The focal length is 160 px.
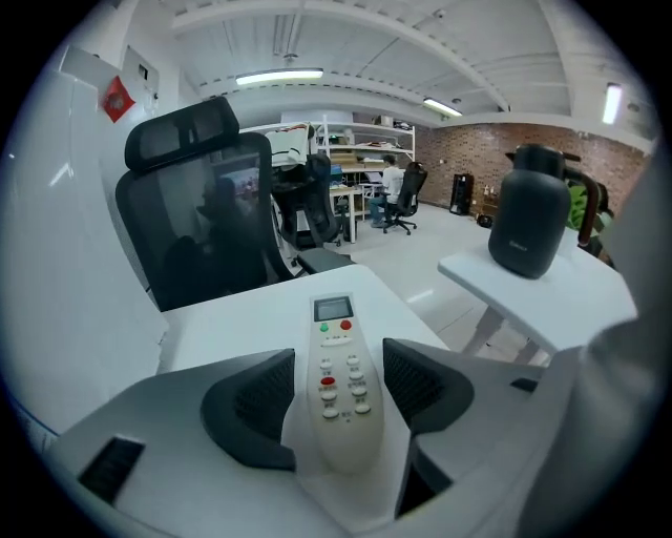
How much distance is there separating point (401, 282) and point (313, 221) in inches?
39.58

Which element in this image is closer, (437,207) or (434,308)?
(434,308)

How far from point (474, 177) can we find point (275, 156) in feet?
15.764

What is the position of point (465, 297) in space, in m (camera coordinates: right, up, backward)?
(1.174, -0.292, -1.223)

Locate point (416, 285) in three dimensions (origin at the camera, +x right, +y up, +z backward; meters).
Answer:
(0.752, -0.183, -1.441)

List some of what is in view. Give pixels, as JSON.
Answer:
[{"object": "remote", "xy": [338, 376]}]

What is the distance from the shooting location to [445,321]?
1061 millimetres

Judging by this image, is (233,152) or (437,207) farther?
(437,207)

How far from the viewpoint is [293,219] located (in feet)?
3.748

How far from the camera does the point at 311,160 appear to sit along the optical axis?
3.031 feet

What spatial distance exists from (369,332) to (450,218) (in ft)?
14.216

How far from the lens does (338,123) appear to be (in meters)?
2.119

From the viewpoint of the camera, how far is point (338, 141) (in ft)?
7.947

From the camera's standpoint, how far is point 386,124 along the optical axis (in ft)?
7.625

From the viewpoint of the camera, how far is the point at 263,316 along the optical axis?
0.479ft

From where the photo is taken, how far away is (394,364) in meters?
0.076

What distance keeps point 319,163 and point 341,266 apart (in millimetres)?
954

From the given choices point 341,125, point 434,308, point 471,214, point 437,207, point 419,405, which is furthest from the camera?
point 437,207
